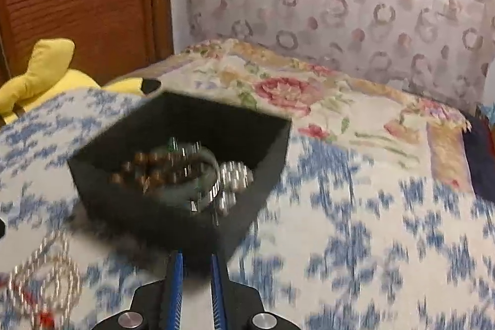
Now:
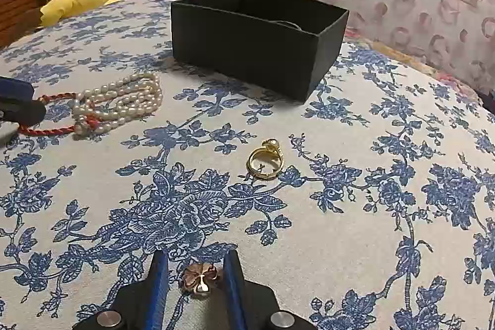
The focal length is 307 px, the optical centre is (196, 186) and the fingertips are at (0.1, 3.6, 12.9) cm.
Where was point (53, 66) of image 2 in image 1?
out of view
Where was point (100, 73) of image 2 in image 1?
[16, 234]
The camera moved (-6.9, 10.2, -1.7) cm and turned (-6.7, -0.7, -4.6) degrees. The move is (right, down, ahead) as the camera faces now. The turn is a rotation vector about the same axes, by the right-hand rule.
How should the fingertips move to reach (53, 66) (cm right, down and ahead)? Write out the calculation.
Same point in image 1: out of view, so can't triangulate
Depth ≈ 27.3 cm
Right of the camera ≈ -14.6 cm
Down from the camera ≈ -12.2 cm
Offset = (right, down, depth) - fingertips = (-14.6, -12.2, 27.3) - (0.1, 3.6, 12.9) = (-14.7, -15.8, 14.4) cm
Between the fingers? no
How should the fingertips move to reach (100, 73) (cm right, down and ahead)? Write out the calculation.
Same point in image 1: (16, 234)
Lens distortion: too large to triangulate
Depth ≈ 25.5 cm
Right of the camera ≈ -8.7 cm
Down from the camera ≈ -10.2 cm
Offset = (right, down, depth) - fingertips = (-8.7, -10.2, 25.5) - (0.1, 3.6, 12.9) = (-8.8, -13.8, 12.6) cm
Between the fingers? no
